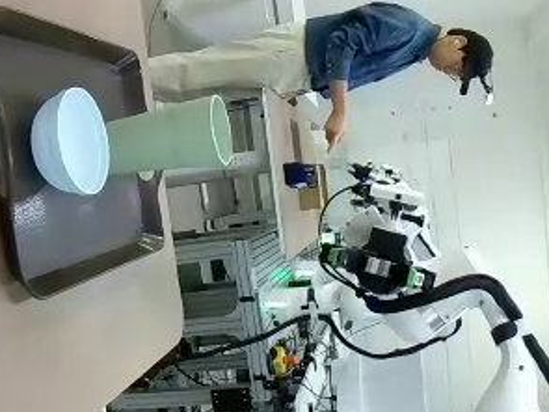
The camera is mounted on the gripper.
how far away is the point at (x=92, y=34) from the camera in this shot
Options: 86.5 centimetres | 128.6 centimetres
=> 86.5 centimetres
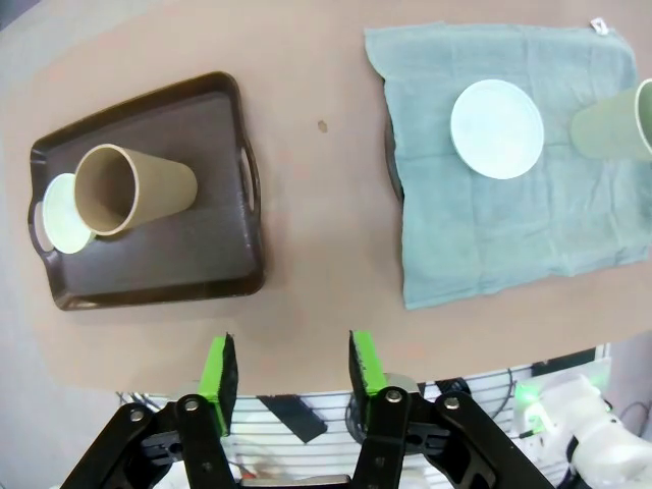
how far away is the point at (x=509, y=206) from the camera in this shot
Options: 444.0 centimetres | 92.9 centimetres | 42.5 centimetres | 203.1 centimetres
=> 42.5 centimetres
